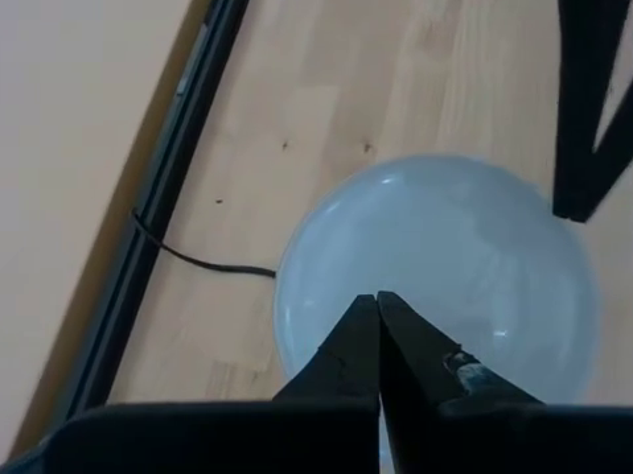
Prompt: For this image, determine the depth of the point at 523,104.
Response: 0.315 metres

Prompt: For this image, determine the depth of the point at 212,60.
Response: 0.422 metres

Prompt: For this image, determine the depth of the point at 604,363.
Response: 0.247 metres

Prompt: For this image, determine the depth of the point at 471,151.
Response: 0.317 metres

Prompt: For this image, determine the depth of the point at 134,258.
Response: 0.372 metres

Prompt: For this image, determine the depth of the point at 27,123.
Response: 0.488 metres

